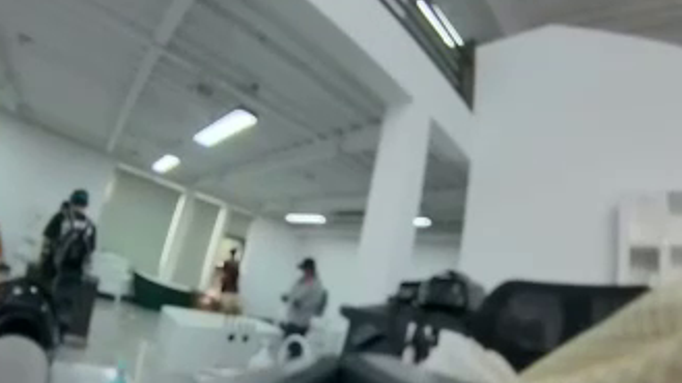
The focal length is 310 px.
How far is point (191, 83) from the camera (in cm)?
272.0
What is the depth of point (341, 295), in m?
5.58
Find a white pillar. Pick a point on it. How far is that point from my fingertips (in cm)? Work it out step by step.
Where the fingertips would meet: pixel (357, 345), depth ≈ 11.0 cm
White pillar: pixel (396, 201), depth ≈ 180.3 cm
Forward = object depth - fingertip depth = 180.3 - 11.0 = 169.3 cm
Right of the fingertips ≈ 35.1 cm
Down from the fingertips ≈ -5.9 cm
Straight-line distance = √(forward² + right² + down²) = √(169.3² + 35.1² + (-5.9)²) = 173.0 cm
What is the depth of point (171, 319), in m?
3.20
